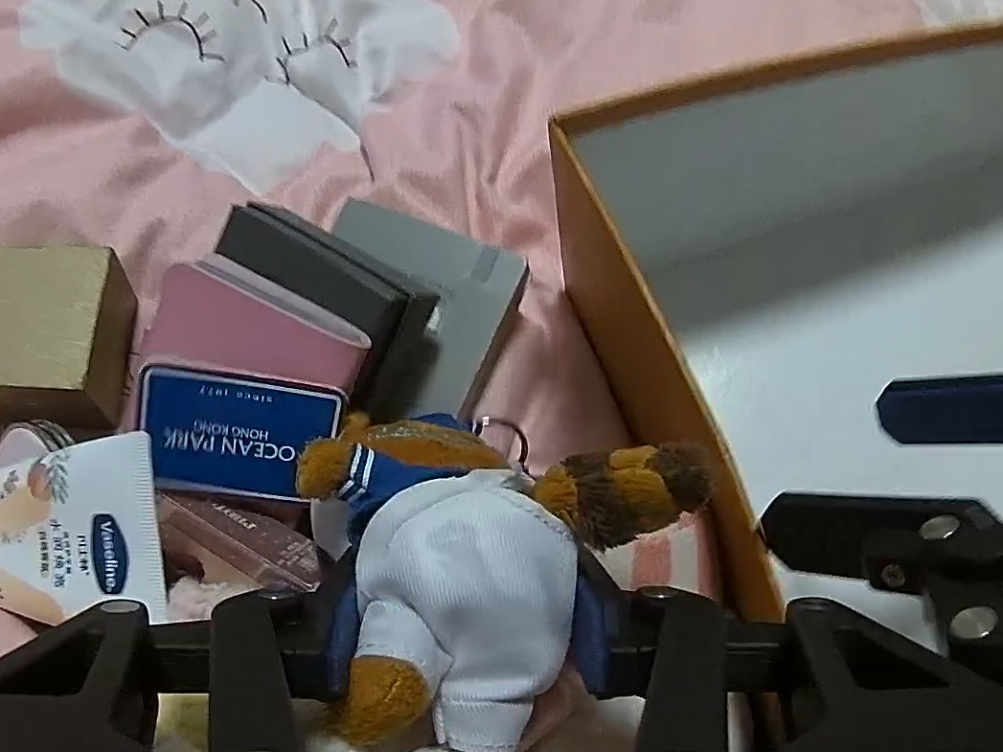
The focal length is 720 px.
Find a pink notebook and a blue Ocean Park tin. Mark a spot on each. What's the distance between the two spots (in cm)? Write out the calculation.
Pink notebook: at (246, 338), depth ≈ 20.6 cm
Blue Ocean Park tin: at (239, 442), depth ≈ 19.3 cm
Gap across the image ≈ 3.0 cm
Depth gap = 20.6 − 19.3 = 1.3 cm
Straight-line distance = √(gap across the image² + depth gap²) = √(3.0² + 1.3²) = 3.3 cm
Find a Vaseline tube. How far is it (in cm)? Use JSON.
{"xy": [56, 529], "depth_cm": 17.0}
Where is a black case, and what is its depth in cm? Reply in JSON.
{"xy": [324, 280], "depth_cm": 22.0}
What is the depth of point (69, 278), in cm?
23.3
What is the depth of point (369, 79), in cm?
33.1
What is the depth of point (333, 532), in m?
0.165
